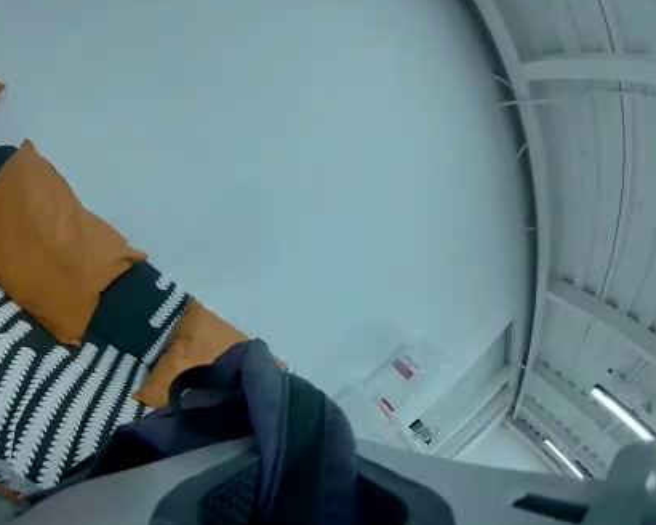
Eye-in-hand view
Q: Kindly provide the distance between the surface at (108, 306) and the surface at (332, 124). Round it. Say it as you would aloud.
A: Forty-two inches
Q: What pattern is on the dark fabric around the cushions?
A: White jagged, feather-like stripes
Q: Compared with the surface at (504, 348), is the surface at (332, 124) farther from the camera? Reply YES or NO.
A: NO
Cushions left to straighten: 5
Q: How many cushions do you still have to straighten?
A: 5 cushions
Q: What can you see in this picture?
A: A dark backpack-like bag sits in front of a pale wall, with pillows and patterned fabric to the left and a white beamed ceiling with lights to the right.
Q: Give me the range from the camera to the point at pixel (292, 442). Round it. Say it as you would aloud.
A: Three inches
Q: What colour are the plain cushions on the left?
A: The plain cushions are a brownish orange.
